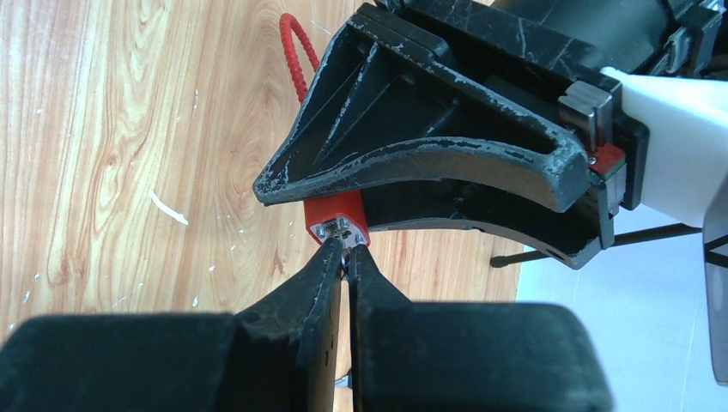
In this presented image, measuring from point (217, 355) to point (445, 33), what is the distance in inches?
4.48

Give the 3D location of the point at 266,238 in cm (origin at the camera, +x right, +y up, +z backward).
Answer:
(-7.7, -2.8, -30.3)

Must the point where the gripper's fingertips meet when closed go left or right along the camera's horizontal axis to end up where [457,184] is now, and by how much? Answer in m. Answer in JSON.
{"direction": "right", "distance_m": 0.045}

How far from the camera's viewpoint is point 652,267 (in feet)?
1.785

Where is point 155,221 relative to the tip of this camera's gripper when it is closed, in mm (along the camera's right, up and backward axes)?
(-130, 7, -95)

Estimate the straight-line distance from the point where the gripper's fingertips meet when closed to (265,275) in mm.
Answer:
177

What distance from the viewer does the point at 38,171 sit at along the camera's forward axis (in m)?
0.201

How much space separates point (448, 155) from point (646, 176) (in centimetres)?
5.4

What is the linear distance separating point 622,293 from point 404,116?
61.6 centimetres

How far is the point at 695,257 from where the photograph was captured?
1.682 ft

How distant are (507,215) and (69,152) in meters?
0.236

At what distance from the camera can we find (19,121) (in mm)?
194

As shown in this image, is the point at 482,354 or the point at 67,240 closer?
the point at 482,354

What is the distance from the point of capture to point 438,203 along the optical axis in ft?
0.499

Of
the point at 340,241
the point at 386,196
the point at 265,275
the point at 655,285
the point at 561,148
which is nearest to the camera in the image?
the point at 561,148

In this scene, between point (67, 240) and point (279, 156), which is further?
point (67, 240)

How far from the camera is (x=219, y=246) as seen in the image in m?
0.276

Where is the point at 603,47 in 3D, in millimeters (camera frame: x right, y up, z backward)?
(69, 44, -104)

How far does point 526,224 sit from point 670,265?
56.5cm

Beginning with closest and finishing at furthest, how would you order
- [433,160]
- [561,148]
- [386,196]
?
[561,148], [433,160], [386,196]

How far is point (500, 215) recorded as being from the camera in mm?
137

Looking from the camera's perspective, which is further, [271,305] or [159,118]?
[159,118]

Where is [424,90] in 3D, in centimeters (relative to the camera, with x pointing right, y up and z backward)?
(2.0, 3.6, -11.7)

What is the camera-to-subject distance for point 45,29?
0.647 ft

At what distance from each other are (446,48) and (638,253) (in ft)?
2.018

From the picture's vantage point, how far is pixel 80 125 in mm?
212

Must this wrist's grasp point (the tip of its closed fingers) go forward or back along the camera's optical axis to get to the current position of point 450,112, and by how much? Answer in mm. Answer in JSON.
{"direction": "back", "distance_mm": 47}
